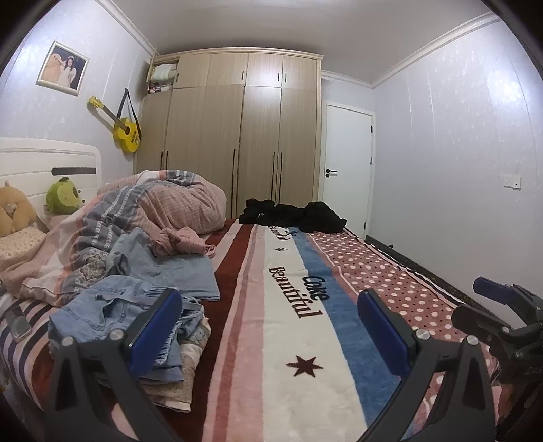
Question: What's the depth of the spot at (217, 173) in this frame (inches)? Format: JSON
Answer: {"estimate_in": 84.6}

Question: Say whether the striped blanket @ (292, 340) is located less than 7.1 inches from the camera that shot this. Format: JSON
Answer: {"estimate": false}

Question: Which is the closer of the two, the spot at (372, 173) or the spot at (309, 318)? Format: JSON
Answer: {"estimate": "spot at (309, 318)"}

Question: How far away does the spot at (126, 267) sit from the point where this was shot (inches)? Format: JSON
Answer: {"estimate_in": 15.4}

